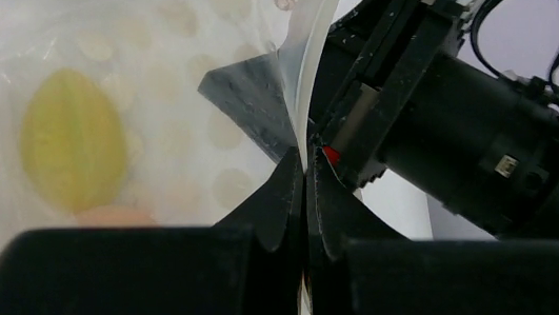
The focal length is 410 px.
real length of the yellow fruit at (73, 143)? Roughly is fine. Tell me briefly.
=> The overall length of the yellow fruit at (73, 143) works out to 10cm.
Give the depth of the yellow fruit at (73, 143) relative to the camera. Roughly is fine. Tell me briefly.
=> Looking through the camera, the yellow fruit at (73, 143) is about 30cm away.
